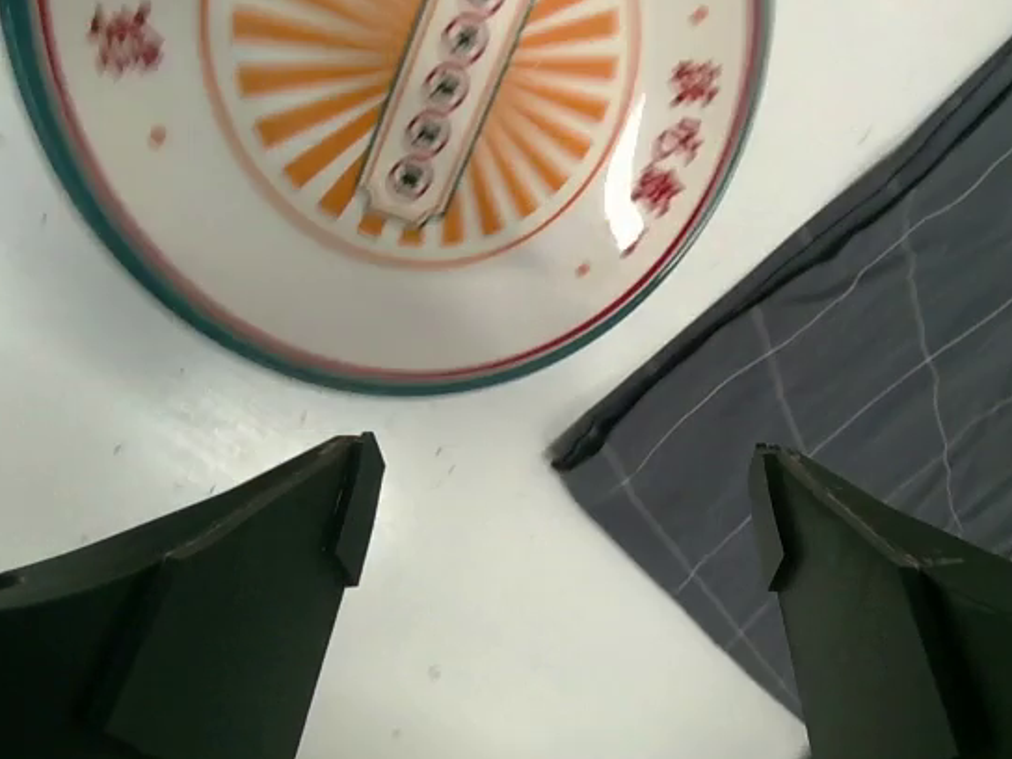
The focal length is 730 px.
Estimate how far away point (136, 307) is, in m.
0.20
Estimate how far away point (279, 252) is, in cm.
21.4
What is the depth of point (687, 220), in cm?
25.8
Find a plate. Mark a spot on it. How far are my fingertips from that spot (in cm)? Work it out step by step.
Where the fingertips would meet: at (559, 456), depth ≈ 14.9 cm
Plate: at (400, 155), depth ≈ 21.6 cm
Ahead = object depth − fingertip depth = 21.6 − 14.9 = 6.7 cm
Right of the fingertips ≈ -5.0 cm
Down from the fingertips ≈ -8.2 cm
Distance = √(ahead² + right² + down²) = √(6.7² + (-5.0)² + (-8.2)²) = 11.7 cm
